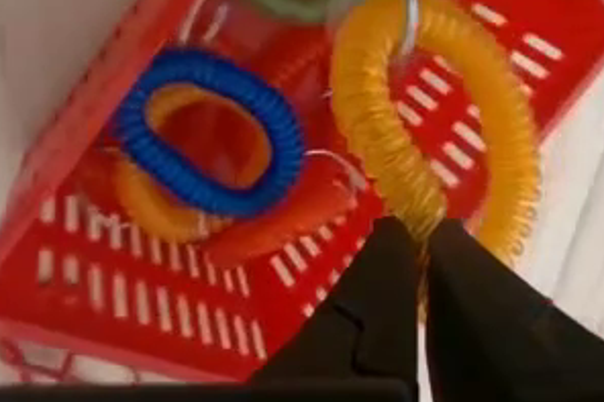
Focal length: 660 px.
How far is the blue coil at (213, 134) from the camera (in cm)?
17.3
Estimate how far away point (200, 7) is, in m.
0.18
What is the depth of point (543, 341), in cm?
6.6
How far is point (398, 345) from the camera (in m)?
0.07
